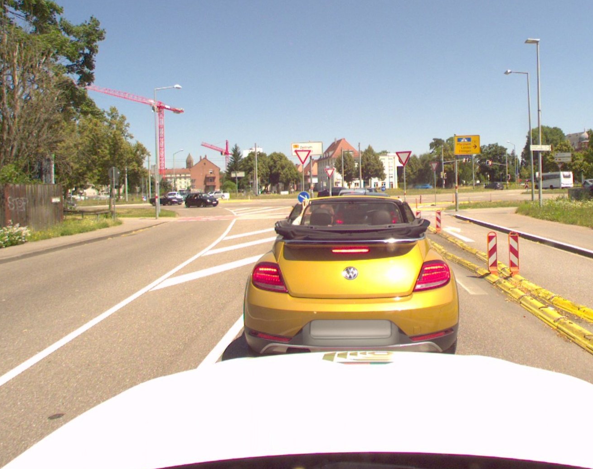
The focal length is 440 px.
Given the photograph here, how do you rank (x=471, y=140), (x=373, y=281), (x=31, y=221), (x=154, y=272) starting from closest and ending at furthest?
(x=373, y=281) < (x=154, y=272) < (x=31, y=221) < (x=471, y=140)

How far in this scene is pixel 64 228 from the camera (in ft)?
61.5

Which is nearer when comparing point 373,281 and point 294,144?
point 373,281

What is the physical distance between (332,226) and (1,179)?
1728cm

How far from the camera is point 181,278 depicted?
328 inches

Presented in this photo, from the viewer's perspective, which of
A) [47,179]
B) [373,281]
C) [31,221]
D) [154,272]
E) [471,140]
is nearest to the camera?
[373,281]

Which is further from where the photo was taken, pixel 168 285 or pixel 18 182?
pixel 18 182

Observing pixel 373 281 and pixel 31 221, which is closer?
pixel 373 281

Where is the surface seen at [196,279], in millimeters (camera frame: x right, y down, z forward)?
(-1660, 733, 8118)

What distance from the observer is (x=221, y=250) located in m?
12.1

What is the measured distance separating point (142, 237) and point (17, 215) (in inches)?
169

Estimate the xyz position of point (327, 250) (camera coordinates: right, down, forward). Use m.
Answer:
(0.28, 0.12, 3.63)

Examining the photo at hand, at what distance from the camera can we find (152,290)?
24.2 feet

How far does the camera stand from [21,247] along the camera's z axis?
49.6 ft

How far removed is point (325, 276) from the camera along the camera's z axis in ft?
11.5

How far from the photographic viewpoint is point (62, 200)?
20.2 metres

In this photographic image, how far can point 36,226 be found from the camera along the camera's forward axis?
59.8ft

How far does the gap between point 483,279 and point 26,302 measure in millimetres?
7109

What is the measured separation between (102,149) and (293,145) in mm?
19231

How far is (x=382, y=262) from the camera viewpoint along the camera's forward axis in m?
3.47

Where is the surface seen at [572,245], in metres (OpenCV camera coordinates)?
(6.49, 0.26, 9.61)

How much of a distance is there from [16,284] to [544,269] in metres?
9.76

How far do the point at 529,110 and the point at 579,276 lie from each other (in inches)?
1094
